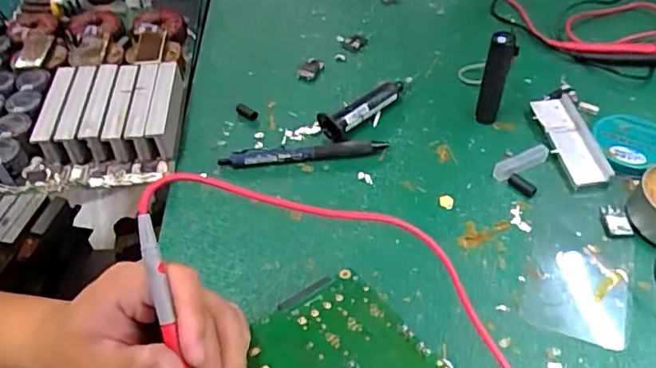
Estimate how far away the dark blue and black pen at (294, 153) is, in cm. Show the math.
Opposite edges: (217, 161), (389, 145)
Actual size across the line of sight ≈ 14.3 cm
Apparent size = √((389 - 217)² + (161 - 145)²) = 173 px
Focal length ≈ 590 px
Distance = focal length × actual size / apparent size = 590 × 14.3 / 173 = 48.8 cm
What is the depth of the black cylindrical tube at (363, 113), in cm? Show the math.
Opposite edges: (320, 127), (404, 88)
Actual size across the line of sight ≈ 8.1 cm
Apparent size = √((404 - 320)² + (127 - 88)²) = 93 px
Distance = focal length × actual size / apparent size = 590 × 8.1 / 93 = 51.4 cm
